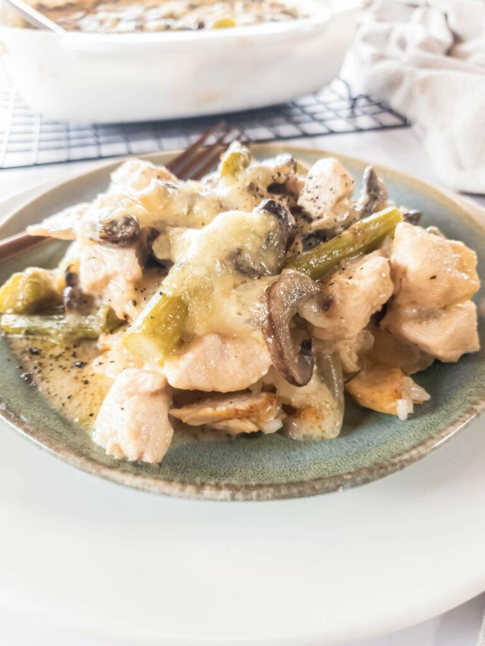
the asparagus spear seen at <347, 244> physical width	0.011m
the piece of cooked chicken seen at <235, 412> distance to camera	0.334m
breadth of the dark mushroom slice seen at <280, 326>	0.019m
the piece of cooked chicken seen at <235, 412> length estimate	0.043m
